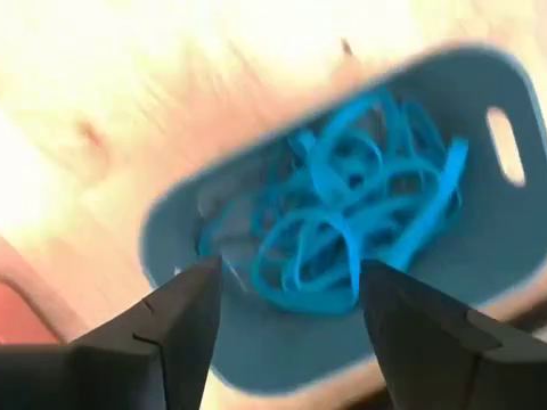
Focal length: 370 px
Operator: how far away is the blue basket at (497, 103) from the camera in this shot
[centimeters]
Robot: Close to 14.2 cm.
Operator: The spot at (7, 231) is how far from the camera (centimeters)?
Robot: Approximately 18.6 cm.
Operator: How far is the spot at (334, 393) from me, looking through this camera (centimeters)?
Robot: The camera is 23.9 cm from the spot at (334, 393).
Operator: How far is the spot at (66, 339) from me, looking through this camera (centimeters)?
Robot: Close to 20.8 cm.
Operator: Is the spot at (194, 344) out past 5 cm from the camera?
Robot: Yes.
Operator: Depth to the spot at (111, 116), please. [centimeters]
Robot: Estimated at 17.6 cm.
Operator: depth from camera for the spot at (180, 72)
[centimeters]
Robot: It's roughly 17.3 cm from the lens.
